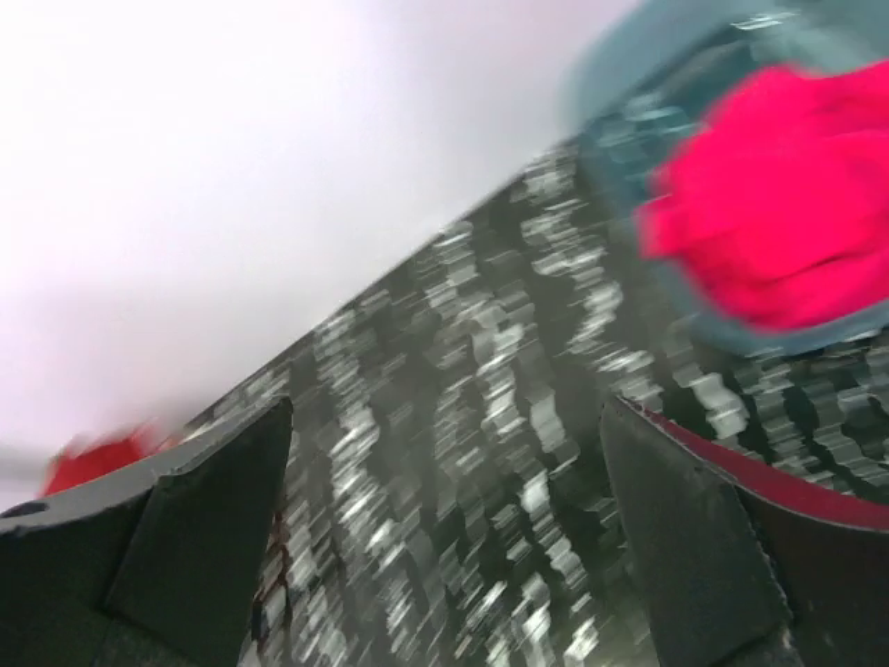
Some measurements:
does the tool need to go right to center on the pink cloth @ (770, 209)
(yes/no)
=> Yes.
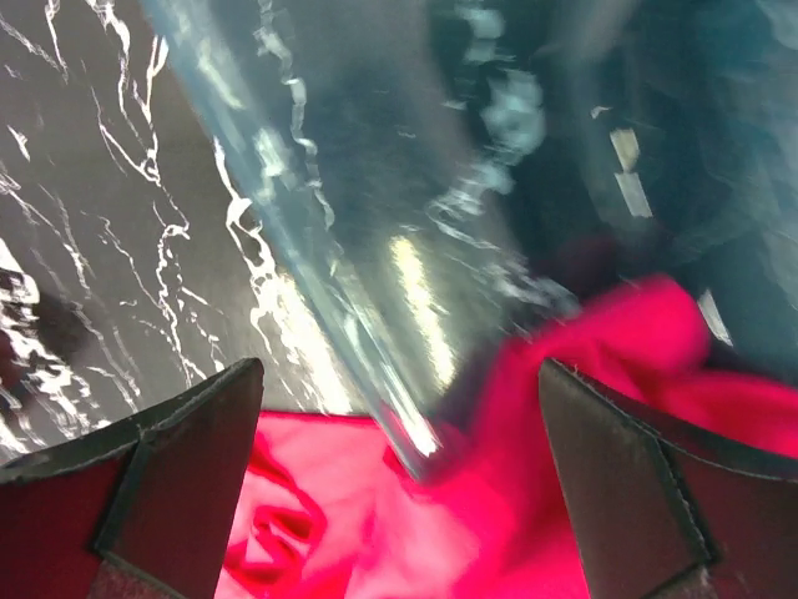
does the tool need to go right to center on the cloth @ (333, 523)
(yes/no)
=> No.
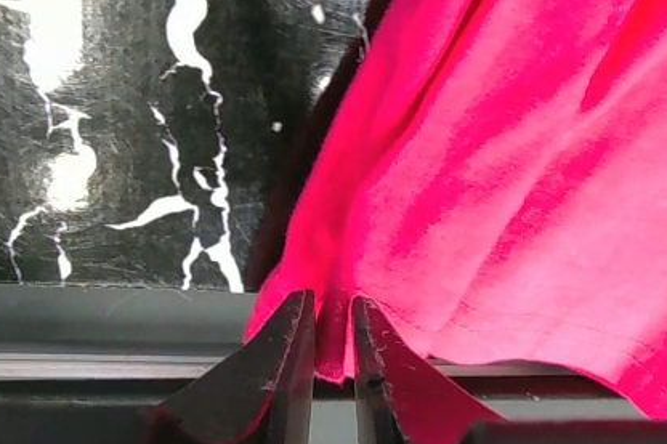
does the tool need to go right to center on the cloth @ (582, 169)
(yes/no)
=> Yes.
